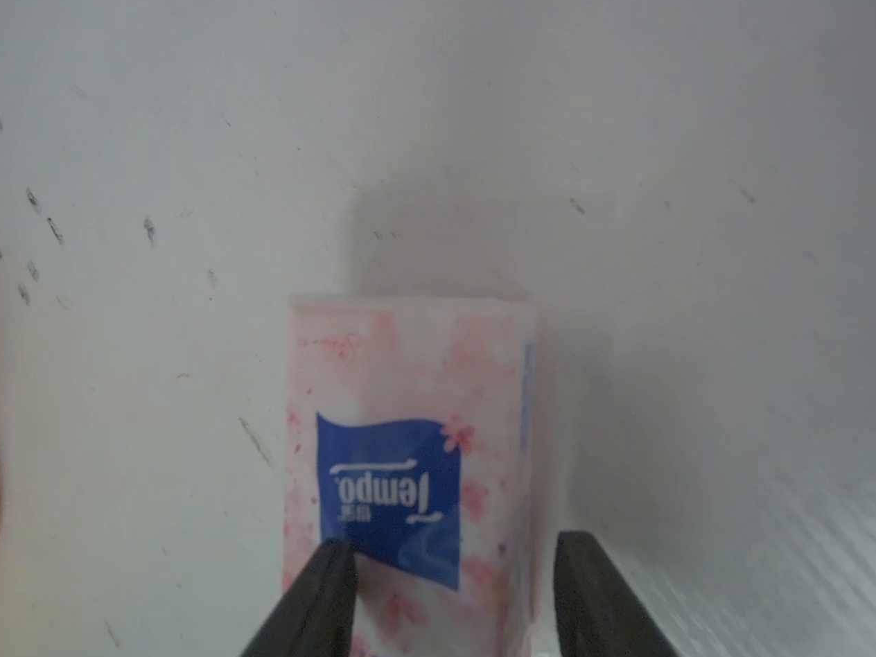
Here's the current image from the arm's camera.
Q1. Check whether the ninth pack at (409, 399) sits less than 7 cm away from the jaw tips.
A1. yep

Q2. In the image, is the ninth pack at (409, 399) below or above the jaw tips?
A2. above

